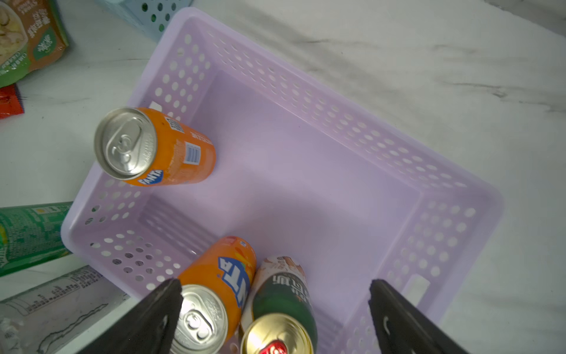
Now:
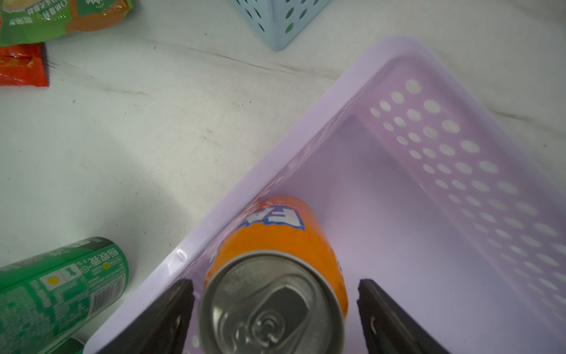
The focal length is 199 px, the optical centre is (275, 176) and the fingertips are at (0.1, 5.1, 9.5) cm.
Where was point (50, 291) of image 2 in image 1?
[39, 214]
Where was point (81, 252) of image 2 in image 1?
[59, 203]
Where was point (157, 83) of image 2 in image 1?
[95, 89]
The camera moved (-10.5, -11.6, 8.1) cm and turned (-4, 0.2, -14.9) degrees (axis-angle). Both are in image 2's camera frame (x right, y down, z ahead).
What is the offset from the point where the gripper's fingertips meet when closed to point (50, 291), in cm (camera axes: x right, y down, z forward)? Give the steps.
Match in image 1: (39, 214)
Lens distortion: small
Corrected for the turn = (39, 214) rotated by (4, -0.2, 14.9) degrees = (37, 138)
Shift in y = 138 - 291 = -153 px
Pixels from centre = 138 - 176 = -38 px
Depth = (focal length · move down - pixels from centre · move ahead) / shift = (199 · (-11.6) - (-38) · 8.1) / (-153) = (-2308.4 - (-307.8)) / (-153) = -2000.6 / (-153) = 13.1 cm
Right of the camera ≈ -14.9 cm
Down from the camera ≈ 7.1 cm
From the fingertips = (right, down, depth) - fingertips = (-14.9, 7.1, 13.1) - (0.1, 5.1, 9.5) = (-15.0, 2.0, 3.6) cm
Between the fingers? no
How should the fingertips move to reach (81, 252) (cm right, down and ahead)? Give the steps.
Match in image 1: (59, 203)
Lens distortion: small
Corrected for the turn = (59, 203) rotated by (4, -0.2, 14.9) degrees = (59, 132)
Shift in y = 132 - 252 = -120 px
Pixels from centre = 132 - 176 = -44 px
Depth = (focal length · move down - pixels from centre · move ahead) / shift = (199 · (-11.6) - (-44) · 8.1) / (-120) = (-2308.4 - (-356.4)) / (-120) = -1952 / (-120) = 16.3 cm
Right of the camera ≈ -15.9 cm
Down from the camera ≈ 5.8 cm
From the fingertips = (right, down, depth) - fingertips = (-15.9, 5.8, 16.3) - (0.1, 5.1, 9.5) = (-16.0, 0.7, 6.8) cm
Between the fingers? no
